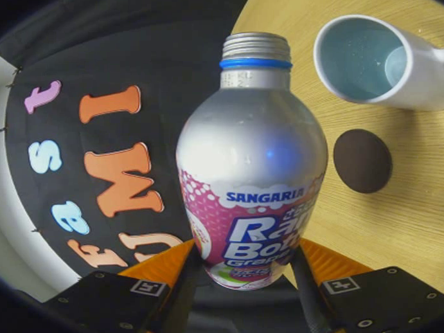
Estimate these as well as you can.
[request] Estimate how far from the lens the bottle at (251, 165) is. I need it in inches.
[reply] 2.5 inches
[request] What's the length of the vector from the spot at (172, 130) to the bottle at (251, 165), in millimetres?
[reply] 612 millimetres
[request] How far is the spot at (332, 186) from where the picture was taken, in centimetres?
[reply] 27.9 centimetres
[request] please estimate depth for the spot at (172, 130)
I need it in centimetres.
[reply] 63.3 centimetres
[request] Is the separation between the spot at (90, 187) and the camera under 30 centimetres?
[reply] no
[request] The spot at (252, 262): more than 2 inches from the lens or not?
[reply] yes
